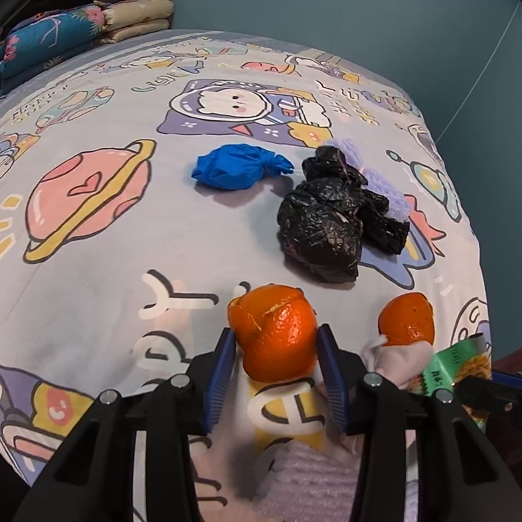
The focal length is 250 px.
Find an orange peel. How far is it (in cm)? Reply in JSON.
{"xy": [275, 333], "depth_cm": 10.8}
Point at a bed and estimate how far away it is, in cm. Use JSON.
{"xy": [86, 257], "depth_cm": 14.7}
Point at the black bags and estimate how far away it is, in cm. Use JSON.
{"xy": [327, 224], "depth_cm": 16.6}
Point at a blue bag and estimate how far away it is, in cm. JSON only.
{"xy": [234, 166], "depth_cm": 18.7}
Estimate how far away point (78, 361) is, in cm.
11.0
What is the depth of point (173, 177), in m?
0.209
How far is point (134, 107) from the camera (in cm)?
27.4
